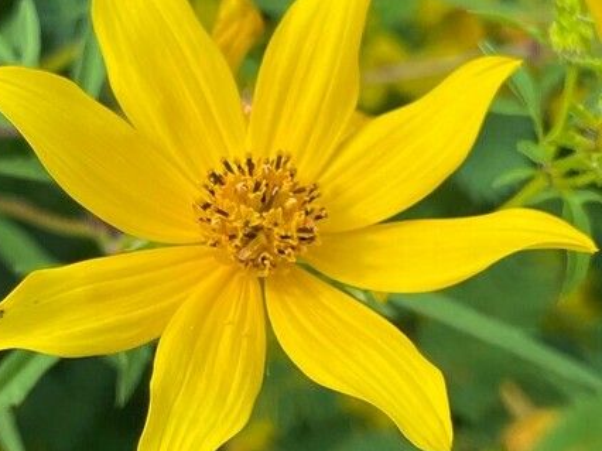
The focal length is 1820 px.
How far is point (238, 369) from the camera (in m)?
0.144
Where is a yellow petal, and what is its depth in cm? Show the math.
Position in the image: (438, 249)
Opposite edges: (311, 263), (588, 238)
Size in pixels = sqrt((588 - 311)**2 + (263 - 238)**2) = 278 px
Physical size ~ 2.2 cm
Depth = focal length * physical size / size in pixels = 1820 * 2.2 / 278 = 14.4 cm
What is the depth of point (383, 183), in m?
0.150
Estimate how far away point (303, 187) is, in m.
0.153
